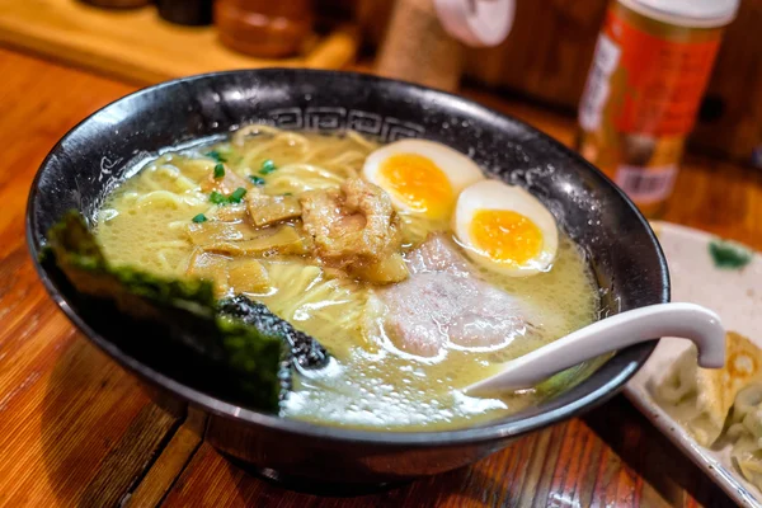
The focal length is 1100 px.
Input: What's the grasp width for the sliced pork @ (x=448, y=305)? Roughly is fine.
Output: ~5 cm
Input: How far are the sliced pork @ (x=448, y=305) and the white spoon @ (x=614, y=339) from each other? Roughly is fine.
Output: ~7 cm
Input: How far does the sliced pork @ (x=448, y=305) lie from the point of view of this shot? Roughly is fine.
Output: ~38 cm
